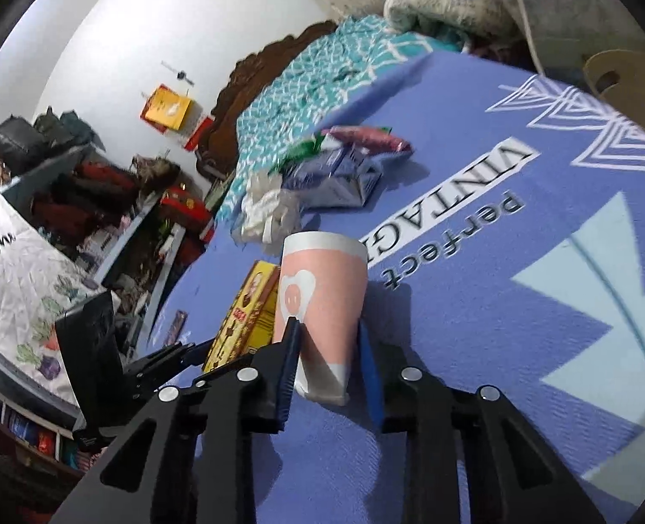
<question>Find which of the surface at [482, 350] and the surface at [407, 337] lies farther from the camera.
Options: the surface at [407, 337] | the surface at [482, 350]</question>
<answer>the surface at [407, 337]</answer>
<question>Find which of the surface at [151, 182] and the surface at [392, 335] lies farther from the camera.
Options: the surface at [151, 182] | the surface at [392, 335]</question>
<answer>the surface at [151, 182]</answer>
<question>Find which of the surface at [265, 140] and the surface at [341, 140] lies farther from the camera.
Options: the surface at [341, 140] | the surface at [265, 140]</question>
<answer>the surface at [265, 140]</answer>
<question>What's the distance to the surface at [391, 328] from the camera position?
Options: 14.4 cm | 8.2 cm | 4.7 cm</question>
<answer>14.4 cm</answer>
